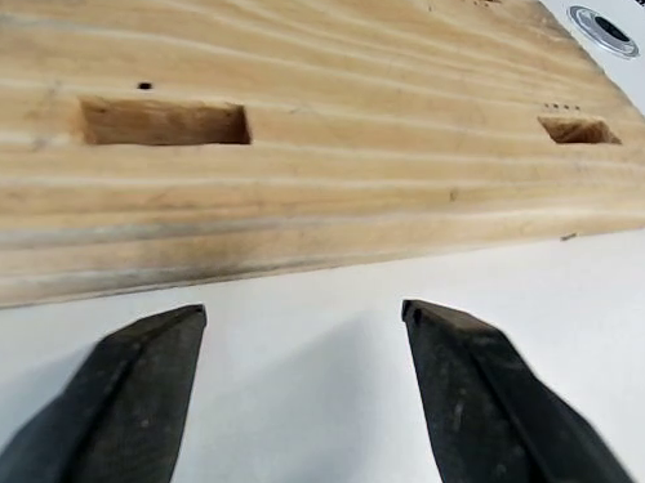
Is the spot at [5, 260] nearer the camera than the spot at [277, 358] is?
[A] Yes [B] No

A

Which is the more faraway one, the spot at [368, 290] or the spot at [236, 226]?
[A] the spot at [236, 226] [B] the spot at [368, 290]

B

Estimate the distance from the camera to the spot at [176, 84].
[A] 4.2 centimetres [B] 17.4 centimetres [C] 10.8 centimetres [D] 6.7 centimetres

C

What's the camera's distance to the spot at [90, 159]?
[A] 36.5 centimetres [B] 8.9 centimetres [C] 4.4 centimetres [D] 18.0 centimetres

B

